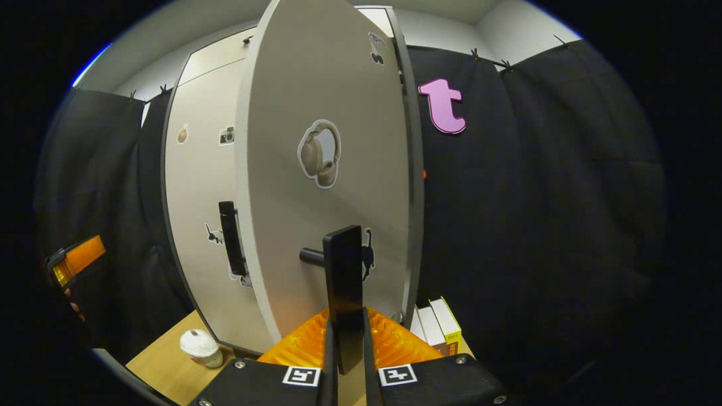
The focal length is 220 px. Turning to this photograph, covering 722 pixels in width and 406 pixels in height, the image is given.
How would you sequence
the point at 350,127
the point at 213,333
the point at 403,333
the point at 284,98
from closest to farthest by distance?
1. the point at 403,333
2. the point at 284,98
3. the point at 350,127
4. the point at 213,333

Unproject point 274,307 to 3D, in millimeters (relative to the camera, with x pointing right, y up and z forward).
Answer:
(-58, -81, 121)

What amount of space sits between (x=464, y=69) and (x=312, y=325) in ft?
3.55

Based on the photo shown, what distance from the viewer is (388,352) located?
81mm

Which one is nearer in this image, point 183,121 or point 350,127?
point 350,127

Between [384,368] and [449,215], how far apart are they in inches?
31.22

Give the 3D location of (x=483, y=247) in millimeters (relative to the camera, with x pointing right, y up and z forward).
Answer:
(515, -201, 769)

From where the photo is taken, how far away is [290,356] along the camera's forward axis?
7.3 centimetres

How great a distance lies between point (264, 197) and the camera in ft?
0.40

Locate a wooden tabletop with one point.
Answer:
(168, 367)

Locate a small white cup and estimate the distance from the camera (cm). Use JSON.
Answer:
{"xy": [200, 346], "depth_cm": 33.5}

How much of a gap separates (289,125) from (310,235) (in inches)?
3.46

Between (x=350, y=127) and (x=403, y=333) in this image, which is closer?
(x=403, y=333)

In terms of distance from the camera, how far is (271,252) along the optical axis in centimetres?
12.4

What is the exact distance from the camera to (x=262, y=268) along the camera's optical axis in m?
0.12

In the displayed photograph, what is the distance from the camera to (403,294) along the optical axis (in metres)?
0.32

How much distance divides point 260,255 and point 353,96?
18.0cm

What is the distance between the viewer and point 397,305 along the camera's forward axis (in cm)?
30.6

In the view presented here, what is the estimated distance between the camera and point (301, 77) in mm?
132
